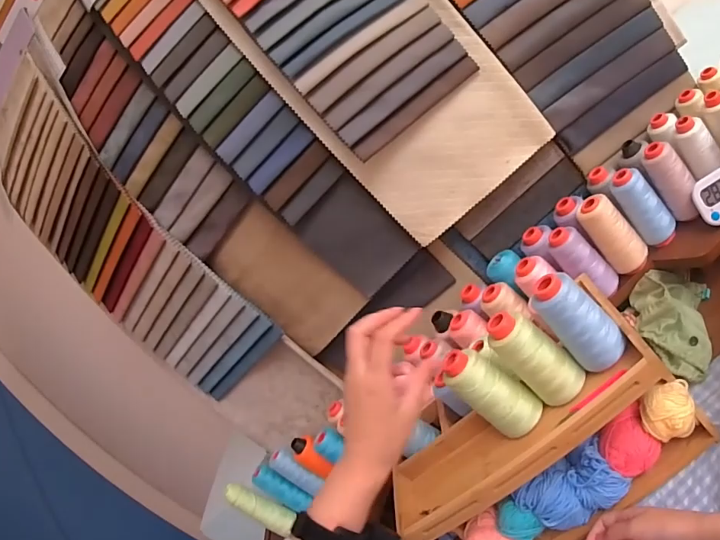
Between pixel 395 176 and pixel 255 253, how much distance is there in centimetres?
22.2

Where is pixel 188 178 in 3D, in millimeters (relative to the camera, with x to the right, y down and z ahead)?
(-235, -115, 593)

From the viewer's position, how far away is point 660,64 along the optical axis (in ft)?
1.582

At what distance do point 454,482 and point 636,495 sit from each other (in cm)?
19.8

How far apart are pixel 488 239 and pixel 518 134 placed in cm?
15.8

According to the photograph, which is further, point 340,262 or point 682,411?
point 340,262

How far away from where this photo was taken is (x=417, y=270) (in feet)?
2.107

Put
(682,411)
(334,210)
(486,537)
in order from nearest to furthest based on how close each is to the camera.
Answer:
1. (682,411)
2. (486,537)
3. (334,210)

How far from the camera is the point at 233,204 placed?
0.600 metres

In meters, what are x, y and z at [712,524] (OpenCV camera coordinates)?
(0.274, 0.228, 0.268)

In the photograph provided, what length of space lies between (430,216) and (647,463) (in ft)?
1.256

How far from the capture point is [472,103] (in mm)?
520

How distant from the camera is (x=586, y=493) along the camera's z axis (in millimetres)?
407

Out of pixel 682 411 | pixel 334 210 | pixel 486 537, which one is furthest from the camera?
pixel 334 210

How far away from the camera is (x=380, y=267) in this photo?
0.616 m

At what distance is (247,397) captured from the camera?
2.406 feet

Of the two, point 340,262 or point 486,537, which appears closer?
point 486,537

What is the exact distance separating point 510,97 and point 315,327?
405 millimetres

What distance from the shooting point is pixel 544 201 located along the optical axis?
23.43 inches

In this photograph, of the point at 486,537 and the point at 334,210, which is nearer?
the point at 486,537

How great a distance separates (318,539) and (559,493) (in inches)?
10.08

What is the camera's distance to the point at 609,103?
51.7 cm

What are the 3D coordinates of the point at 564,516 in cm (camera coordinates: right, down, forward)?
(19.6, 26.6, 41.1)
